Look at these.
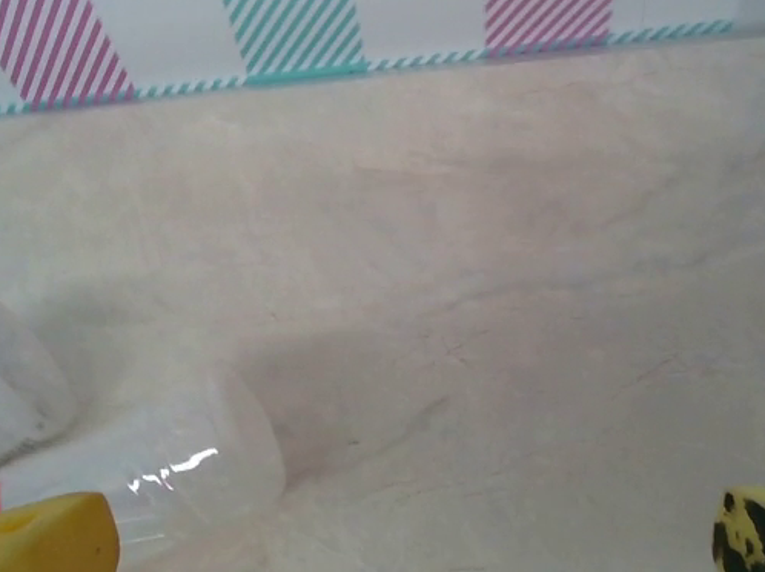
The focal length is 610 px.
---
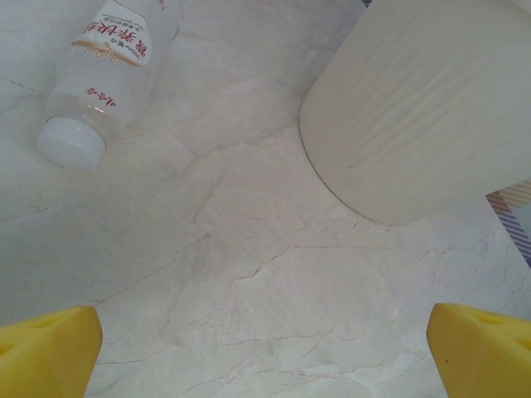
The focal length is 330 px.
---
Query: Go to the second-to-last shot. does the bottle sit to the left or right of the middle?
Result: Left
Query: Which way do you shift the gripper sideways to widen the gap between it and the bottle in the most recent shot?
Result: Right
